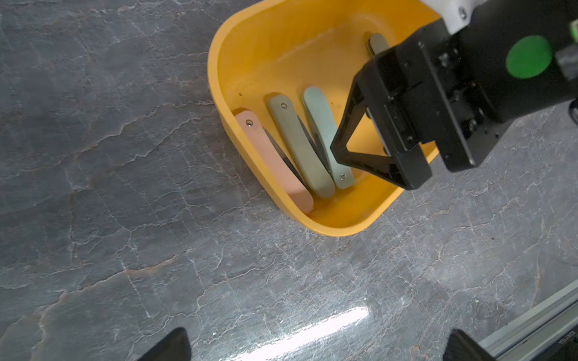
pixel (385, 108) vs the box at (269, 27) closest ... Pixel (385, 108)
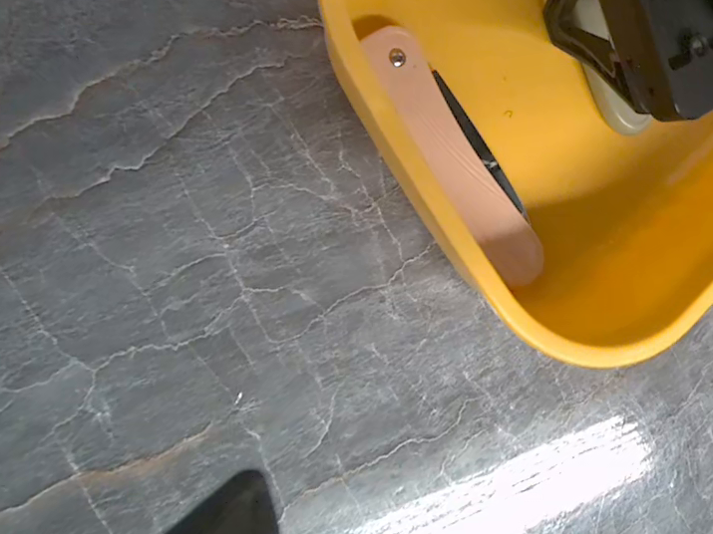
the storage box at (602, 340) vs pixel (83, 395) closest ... The storage box at (602, 340)
